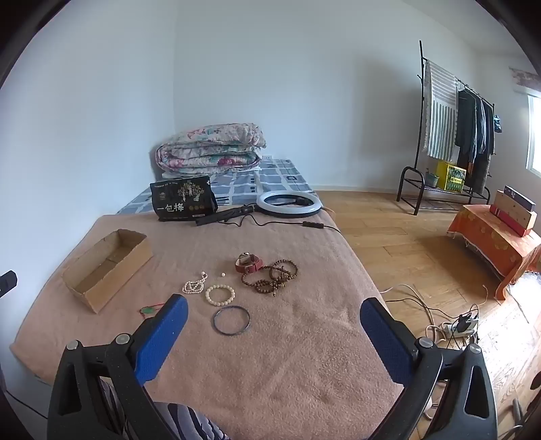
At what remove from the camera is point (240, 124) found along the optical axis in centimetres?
122.4

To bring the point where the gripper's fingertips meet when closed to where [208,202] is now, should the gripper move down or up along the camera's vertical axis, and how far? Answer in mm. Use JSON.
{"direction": "up", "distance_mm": 147}

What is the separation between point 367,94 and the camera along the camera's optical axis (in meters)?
1.470

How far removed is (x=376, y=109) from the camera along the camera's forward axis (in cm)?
154.1

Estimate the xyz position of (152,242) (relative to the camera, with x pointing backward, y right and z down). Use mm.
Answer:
(-583, -381, 22)

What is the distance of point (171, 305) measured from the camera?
0.312ft

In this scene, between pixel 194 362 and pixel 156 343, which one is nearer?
pixel 156 343

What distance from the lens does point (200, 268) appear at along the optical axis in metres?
0.487

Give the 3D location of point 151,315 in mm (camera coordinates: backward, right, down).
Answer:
(-352, -248, 164)

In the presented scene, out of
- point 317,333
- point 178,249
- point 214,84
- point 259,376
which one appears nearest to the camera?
point 259,376

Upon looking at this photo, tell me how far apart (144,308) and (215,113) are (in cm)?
166.8

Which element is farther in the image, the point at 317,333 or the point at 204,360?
the point at 317,333

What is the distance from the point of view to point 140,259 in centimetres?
46.9

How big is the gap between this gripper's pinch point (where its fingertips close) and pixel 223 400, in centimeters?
23.8

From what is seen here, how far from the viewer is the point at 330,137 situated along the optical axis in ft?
5.564

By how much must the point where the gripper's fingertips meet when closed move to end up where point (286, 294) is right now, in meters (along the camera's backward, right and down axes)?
(-0.292, 0.029, 0.086)

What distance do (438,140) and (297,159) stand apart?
138.5 cm

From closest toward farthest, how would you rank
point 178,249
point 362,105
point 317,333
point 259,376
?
point 259,376
point 317,333
point 178,249
point 362,105

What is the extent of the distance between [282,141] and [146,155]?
1.128 meters

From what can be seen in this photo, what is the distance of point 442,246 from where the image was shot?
110.6cm

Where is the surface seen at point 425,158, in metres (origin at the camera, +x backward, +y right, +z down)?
(-1.579, 1.545, -0.772)

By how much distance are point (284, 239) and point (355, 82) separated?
1779 mm

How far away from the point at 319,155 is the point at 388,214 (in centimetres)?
81.5

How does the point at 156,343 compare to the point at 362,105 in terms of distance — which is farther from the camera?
the point at 362,105

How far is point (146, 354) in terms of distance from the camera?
6.3 centimetres

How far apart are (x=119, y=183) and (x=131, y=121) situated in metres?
0.393

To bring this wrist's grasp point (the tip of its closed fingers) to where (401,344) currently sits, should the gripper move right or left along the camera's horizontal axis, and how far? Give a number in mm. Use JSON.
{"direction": "right", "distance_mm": 52}
